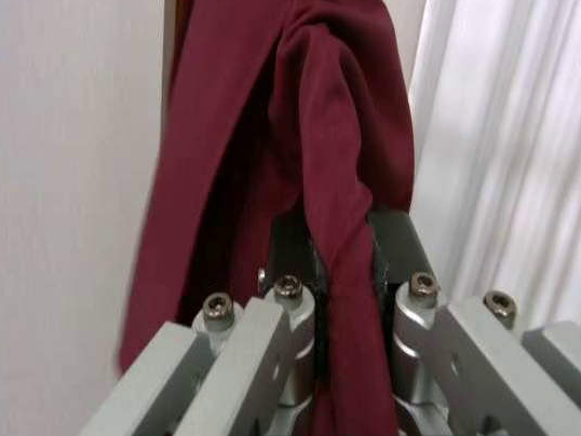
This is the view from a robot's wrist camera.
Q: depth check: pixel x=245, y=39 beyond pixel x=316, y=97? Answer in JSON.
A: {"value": true}
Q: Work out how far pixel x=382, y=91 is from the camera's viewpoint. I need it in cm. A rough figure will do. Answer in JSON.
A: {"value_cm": 13}
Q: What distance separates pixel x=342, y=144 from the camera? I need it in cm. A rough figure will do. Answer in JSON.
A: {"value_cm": 11}
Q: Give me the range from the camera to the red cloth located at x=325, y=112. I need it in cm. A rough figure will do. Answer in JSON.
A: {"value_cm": 11}
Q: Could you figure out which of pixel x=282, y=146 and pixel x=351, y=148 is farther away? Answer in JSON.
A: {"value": "pixel x=282, y=146"}
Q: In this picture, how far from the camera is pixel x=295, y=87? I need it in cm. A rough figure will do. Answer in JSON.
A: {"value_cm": 12}
